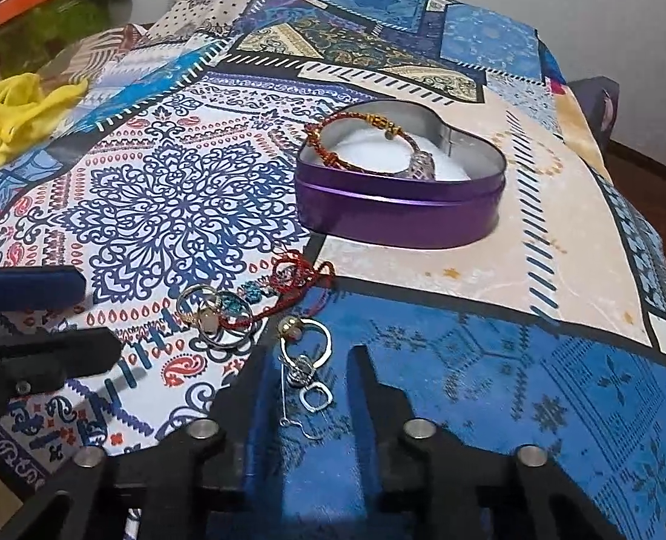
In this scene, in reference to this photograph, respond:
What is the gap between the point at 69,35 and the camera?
41.31 inches

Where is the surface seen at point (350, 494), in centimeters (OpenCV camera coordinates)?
(0.6, 6.6, 9.6)

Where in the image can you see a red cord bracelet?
(298,281)

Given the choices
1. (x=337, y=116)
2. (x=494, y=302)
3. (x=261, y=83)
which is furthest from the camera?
(x=261, y=83)

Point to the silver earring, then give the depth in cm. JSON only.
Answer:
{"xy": [307, 364], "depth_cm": 12.8}

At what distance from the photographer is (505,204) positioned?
0.18 m

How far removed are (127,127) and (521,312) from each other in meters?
0.26

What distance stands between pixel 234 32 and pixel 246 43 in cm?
18.9

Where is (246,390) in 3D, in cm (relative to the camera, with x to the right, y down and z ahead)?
(-2.2, 3.1, 9.1)

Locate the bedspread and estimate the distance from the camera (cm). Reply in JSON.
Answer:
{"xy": [468, 289], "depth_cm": 14.4}

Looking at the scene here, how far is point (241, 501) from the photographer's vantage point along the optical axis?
0.06 metres

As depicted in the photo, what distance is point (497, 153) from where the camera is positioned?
6.43 inches

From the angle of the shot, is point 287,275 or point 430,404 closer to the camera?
point 430,404

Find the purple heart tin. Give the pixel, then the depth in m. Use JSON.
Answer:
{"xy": [401, 211], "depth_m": 0.152}

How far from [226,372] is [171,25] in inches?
25.42

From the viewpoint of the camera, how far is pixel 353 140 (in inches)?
7.53

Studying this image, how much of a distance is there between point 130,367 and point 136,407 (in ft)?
0.06

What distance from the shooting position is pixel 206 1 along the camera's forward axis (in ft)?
1.62

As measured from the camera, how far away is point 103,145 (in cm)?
20.2

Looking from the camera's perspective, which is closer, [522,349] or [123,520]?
[123,520]

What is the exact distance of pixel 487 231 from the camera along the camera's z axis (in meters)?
0.17
